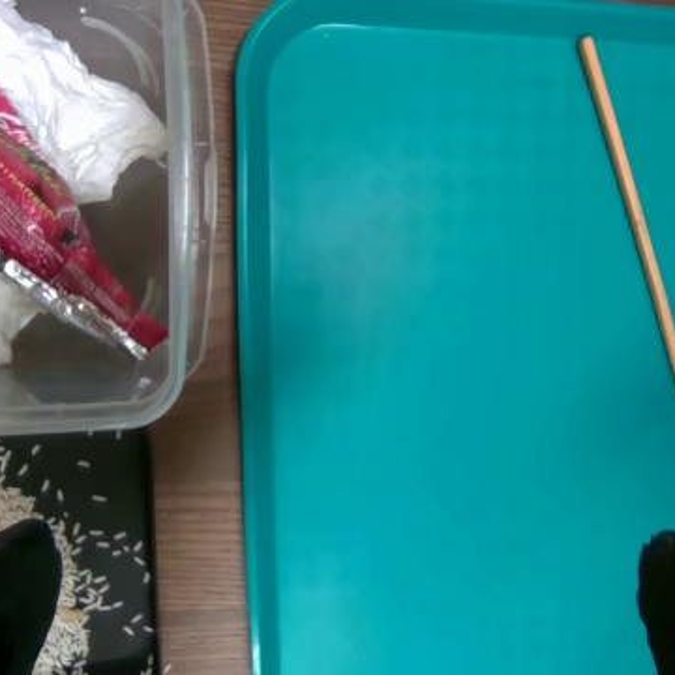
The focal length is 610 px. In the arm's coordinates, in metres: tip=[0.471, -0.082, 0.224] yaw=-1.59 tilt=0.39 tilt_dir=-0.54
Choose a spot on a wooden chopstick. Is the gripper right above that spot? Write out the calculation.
Wooden chopstick: at (589, 57)
Spot straight below the gripper: (263, 353)
Offset right in the picture ~ 0.171 m
Offset up in the picture ~ 0.157 m
Picture right, in the arm's axes = (cos(yaw), sin(yaw)) = (cos(-1.59), sin(-1.59)) = (-0.019, -1.000)
Picture up, in the arm's axes = (-sin(yaw), cos(yaw)) = (1.000, -0.019)
Move = offset right * picture right + offset up * picture up = 0.171 * (-0.019, -1.000) + 0.157 * (1.000, -0.019) = (0.154, -0.174) m
Target = tip + move = (0.471, -0.082) + (0.154, -0.174) = (0.625, -0.256) m
Distance to move = sqrt(0.154**2 + (-0.174)**2) = 0.232 m
Lined up (within 0.02 m)? 0.232 >= 0.02, so no
